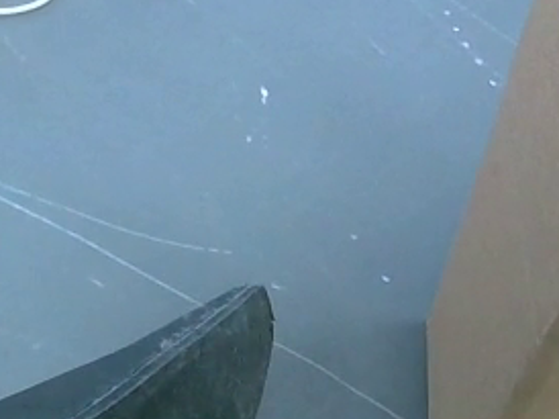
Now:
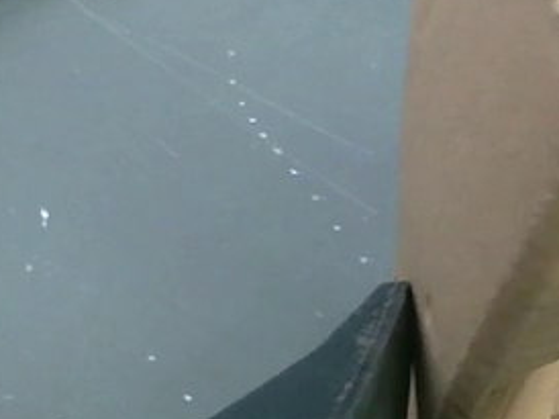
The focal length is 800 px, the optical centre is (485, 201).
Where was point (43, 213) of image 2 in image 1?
[263, 91]
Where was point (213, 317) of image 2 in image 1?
[411, 208]
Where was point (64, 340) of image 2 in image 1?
[277, 208]
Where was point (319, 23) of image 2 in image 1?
out of view
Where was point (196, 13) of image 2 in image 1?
out of view
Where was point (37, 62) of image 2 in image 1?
out of view
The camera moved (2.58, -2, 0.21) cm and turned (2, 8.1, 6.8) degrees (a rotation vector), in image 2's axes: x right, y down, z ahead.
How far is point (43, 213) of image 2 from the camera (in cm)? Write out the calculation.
In image 1: (263, 91)
Lens distortion: small
With the camera's turn undone = (263, 91) rotated by (-2, -8.1, -6.8) degrees = (126, 150)
Parallax in x = 126 − 43 = 83 px
Pixels from centre = 126 − 485 = -359 px
Depth = (focal length × move right − pixels from centre × move ahead) / parallax = (800 × 2.58 − (-359) × 0.21) / 83 = (2064 − (-75.39)) / 83 = 2139.39 / 83 = 25.8 cm
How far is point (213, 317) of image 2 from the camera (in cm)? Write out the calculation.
In image 1: (411, 208)
Lens distortion: small
With the camera's turn undone = (411, 208) rotated by (-2, -8.1, -6.8) degrees = (298, 252)
Parallax in x = 298 − 213 = 85 px
Pixels from centre = 298 − 485 = -187 px
Depth = (focal length × move right − pixels from centre × move ahead) / parallax = (800 × 2.58 − (-187) × 0.21) / 85 = (2064 − (-39.27)) / 85 = 2103.27 / 85 = 24.7 cm
